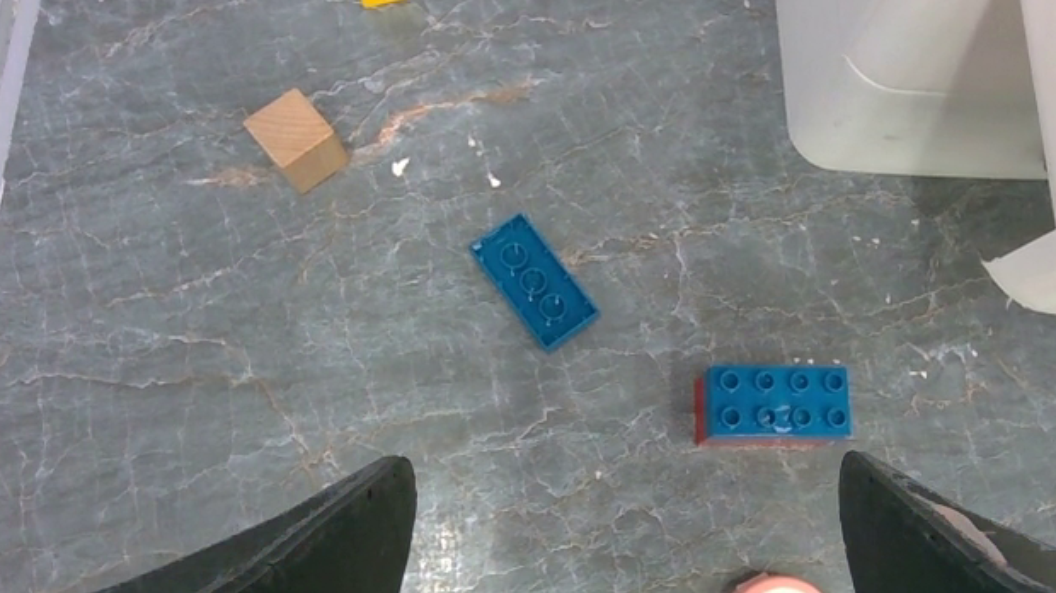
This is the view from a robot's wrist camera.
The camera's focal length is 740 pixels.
Prompt: If rows were numbered upward starting from the bottom edge, which of the blue brick at <549, 300> or the wooden cube at <288, 126> would be in a lower-numbered row?
Response: the blue brick

Prompt: For the quickest grab of the wooden cube at <288, 126>, should the gripper parked at the left or right edge of the picture be used?
Response: left

Prompt: Suppose a tracker confused the two and placed the blue brick at <549, 300> at the wooden cube at <288, 126>'s location. In the image, is its error toward the left or right?
Response: left

Prompt: Reading the photo row by row from the bottom, which of the wooden cube at <288, 126> or the blue brick at <549, 300> would you reach first?
Response: the blue brick

